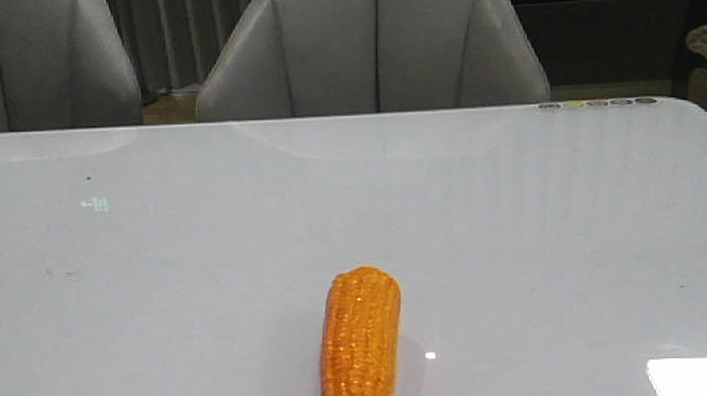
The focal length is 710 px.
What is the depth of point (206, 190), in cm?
70.2
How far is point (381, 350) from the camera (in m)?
0.382
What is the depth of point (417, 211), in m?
0.632
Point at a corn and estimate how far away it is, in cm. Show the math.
Pixel: (362, 309)
Edges: (323, 352), (395, 356)
Size in the image = sqrt((395 - 323)^2 + (356 - 352)^2) = 72 px
Real size ≈ 3.9 cm
Distance from the camera = focal length * real size / size in the image = 710 * 3.9 / 72 = 38.5 cm
